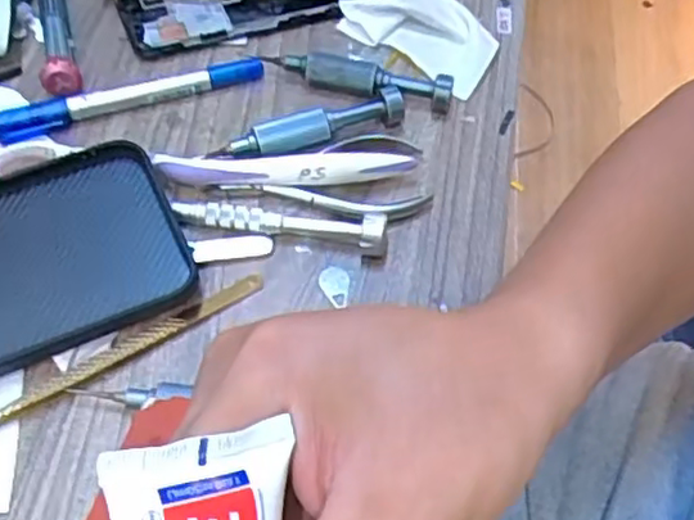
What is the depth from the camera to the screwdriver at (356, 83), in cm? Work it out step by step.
Edge pixels: (263, 57), (453, 97)
Physical size across the line of sight ≈ 9.6 cm
Apparent size = √((453 − 263)² + (97 − 57)²) = 194 px
Focal length ≈ 800 px
Distance = focal length × physical size / apparent size = 800 × 9.6 / 194 = 39.6 cm
